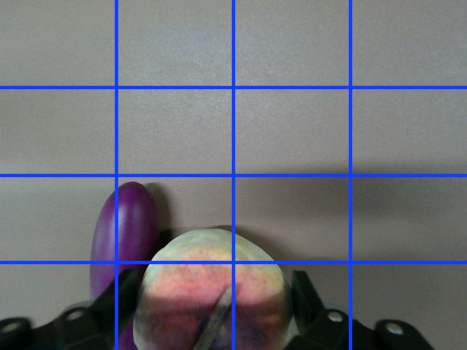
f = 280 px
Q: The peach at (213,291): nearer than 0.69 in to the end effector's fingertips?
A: No
